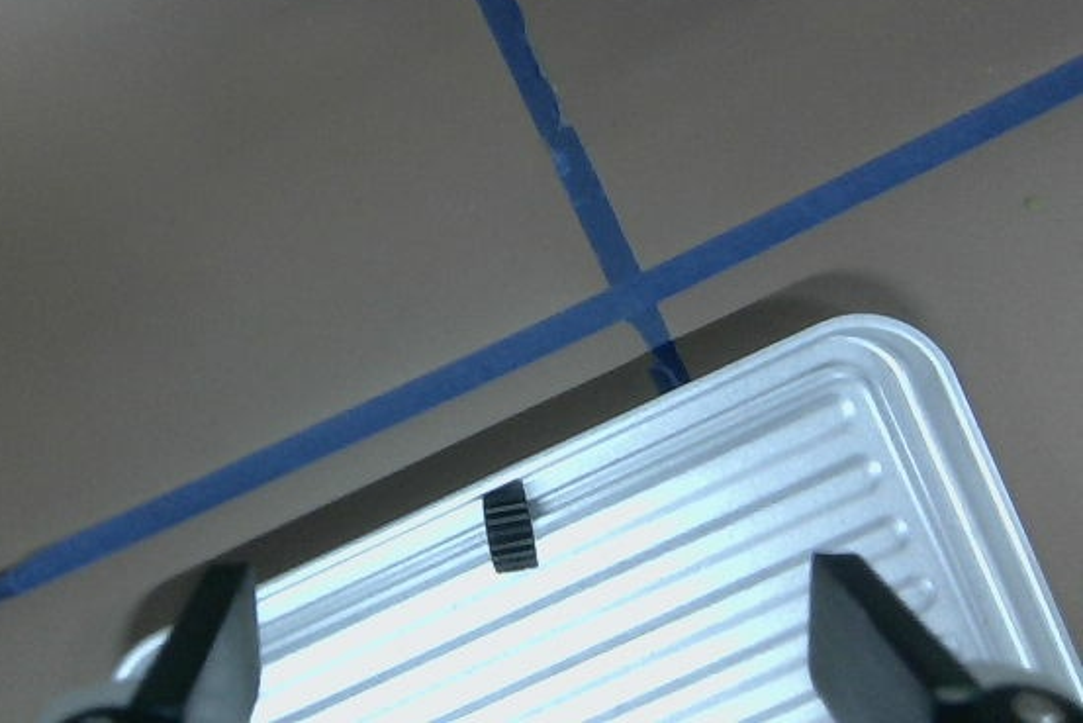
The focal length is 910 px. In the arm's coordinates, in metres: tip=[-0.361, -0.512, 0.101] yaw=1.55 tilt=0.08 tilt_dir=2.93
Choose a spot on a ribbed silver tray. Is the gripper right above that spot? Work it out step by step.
Ribbed silver tray: pixel (770, 528)
Going straight down, the gripper lands at: (497, 440)
Error right in the picture: about 0.079 m
Error up in the picture: about -0.027 m
Picture right, in the arm's axes = (cos(yaw), sin(yaw)) = (cos(1.55), sin(1.55)) = (0.021, 1.000)
Picture up, in the arm's axes = (-sin(yaw), cos(yaw)) = (-1.000, 0.021)
Move = error right * picture right + error up * picture up = 0.079 * (0.021, 1.000) + (-0.027) * (-1.000, 0.021) = (0.029, 0.078) m
New position = tip + move = (-0.361, -0.512) + (0.029, 0.078) = (-0.332, -0.434) m
Length of the move = sqrt(0.029^2 + 0.078^2) = 0.083 m
Lined up (within 0.02 m)? 0.083 >= 0.02, so no
